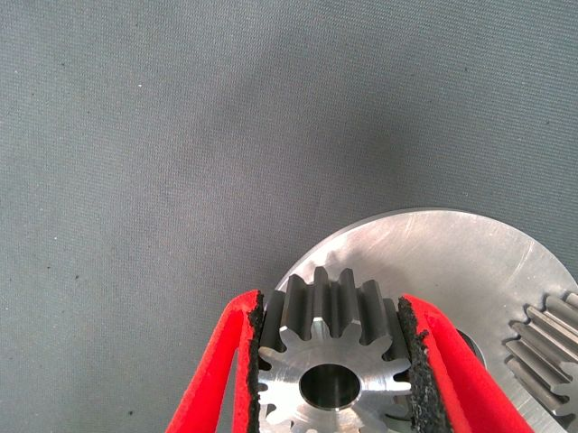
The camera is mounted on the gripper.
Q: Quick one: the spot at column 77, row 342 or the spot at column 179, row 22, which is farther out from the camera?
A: spot at column 77, row 342
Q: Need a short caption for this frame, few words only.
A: Red gripper holding a metal gear
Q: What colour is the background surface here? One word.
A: Grey
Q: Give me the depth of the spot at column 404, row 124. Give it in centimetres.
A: 12.1
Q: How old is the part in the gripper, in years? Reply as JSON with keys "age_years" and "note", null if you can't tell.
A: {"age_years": null, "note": "can't tell age from the photo"}
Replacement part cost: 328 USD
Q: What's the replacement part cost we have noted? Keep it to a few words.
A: 328 USD
